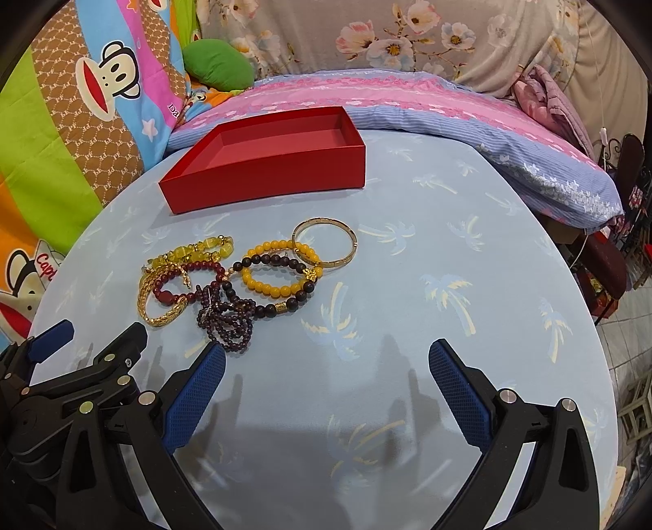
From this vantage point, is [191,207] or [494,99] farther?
[494,99]

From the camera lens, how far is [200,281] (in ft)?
0.651

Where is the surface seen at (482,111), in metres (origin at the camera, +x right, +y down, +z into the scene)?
(0.448, -0.469, 0.514)

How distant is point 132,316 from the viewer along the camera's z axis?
0.580 ft

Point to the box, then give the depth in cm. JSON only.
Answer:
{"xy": [265, 163], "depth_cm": 23.7}

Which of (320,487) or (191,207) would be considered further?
(191,207)

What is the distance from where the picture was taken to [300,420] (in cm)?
12.4

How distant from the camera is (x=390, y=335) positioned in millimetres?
155

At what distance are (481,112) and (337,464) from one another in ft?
2.604

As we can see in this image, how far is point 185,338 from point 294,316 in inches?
3.36

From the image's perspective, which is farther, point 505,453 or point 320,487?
point 320,487

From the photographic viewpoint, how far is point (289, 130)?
41.6 cm

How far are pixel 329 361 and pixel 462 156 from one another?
0.377m

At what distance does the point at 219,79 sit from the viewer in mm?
675

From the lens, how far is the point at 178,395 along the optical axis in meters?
0.068

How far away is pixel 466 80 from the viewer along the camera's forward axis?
2.594 feet

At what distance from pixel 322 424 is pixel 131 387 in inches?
3.93

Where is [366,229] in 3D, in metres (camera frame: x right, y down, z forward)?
(0.035, -0.040, 0.224)
